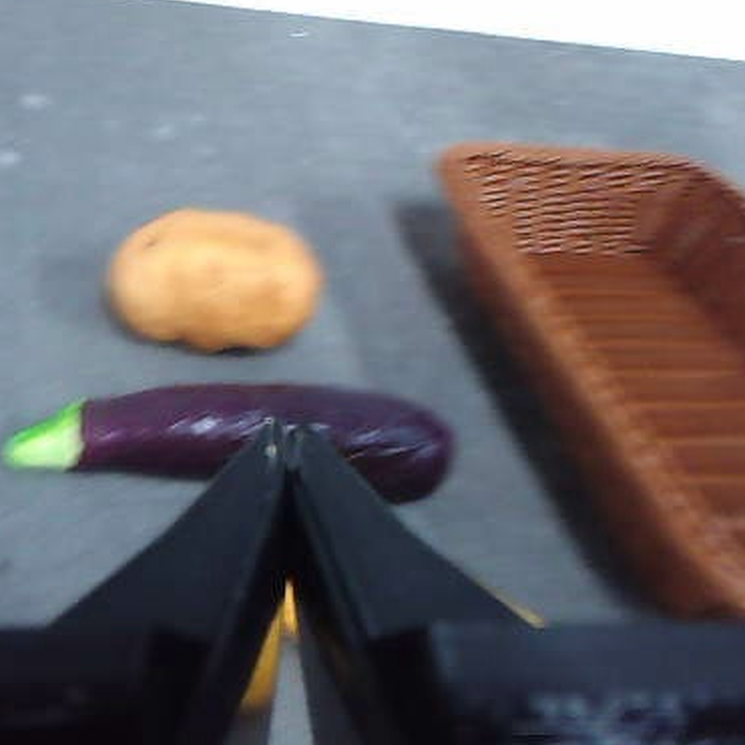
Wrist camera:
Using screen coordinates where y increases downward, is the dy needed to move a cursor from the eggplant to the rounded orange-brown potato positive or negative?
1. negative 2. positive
1. negative
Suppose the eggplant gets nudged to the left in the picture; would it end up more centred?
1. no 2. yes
1. no
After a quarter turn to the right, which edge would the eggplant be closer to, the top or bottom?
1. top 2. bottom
1. top
